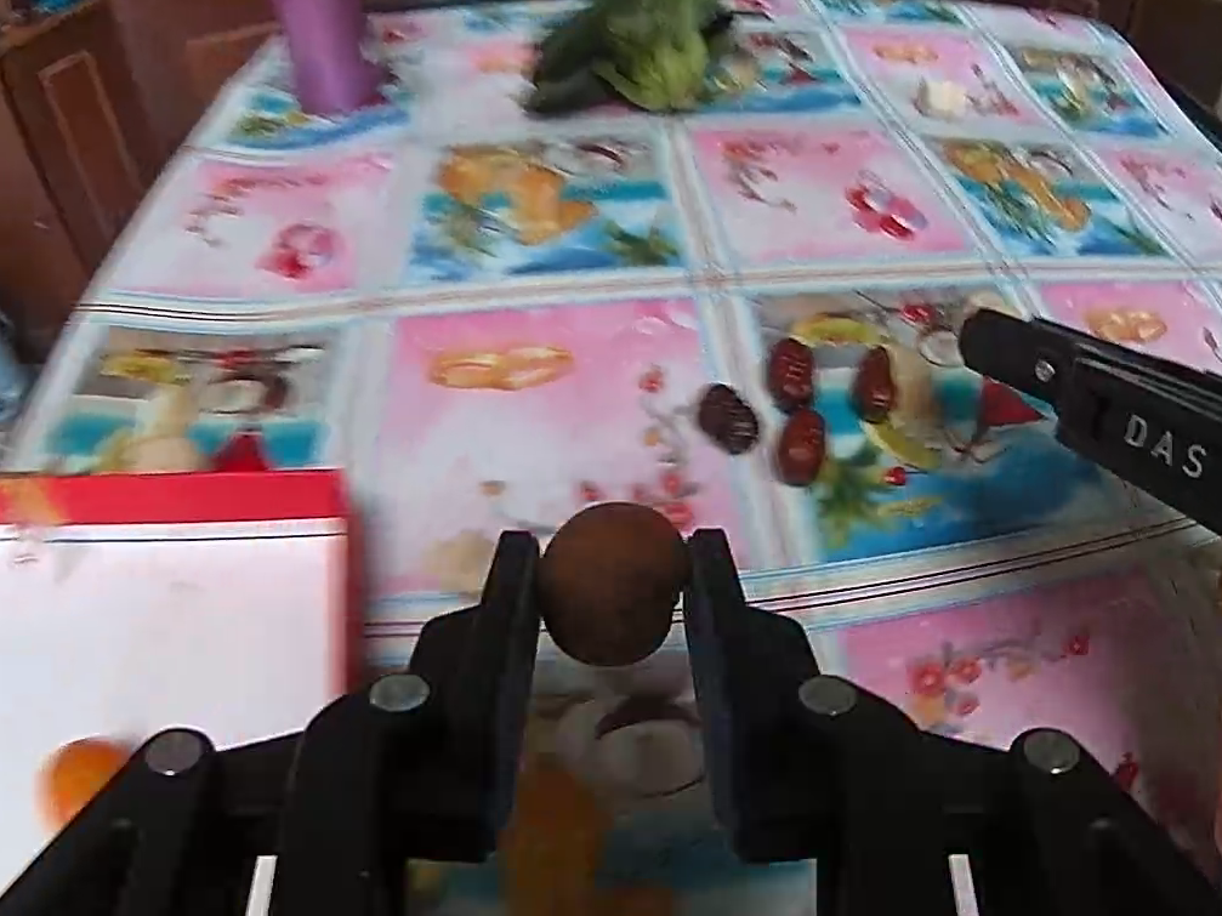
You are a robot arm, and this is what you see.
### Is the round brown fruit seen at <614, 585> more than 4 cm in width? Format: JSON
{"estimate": false}

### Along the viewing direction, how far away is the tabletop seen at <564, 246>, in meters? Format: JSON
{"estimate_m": 0.336}

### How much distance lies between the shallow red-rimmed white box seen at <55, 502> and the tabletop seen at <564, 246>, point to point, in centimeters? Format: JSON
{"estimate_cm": 23.8}

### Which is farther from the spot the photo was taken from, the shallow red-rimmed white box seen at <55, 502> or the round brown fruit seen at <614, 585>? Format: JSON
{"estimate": "shallow red-rimmed white box"}

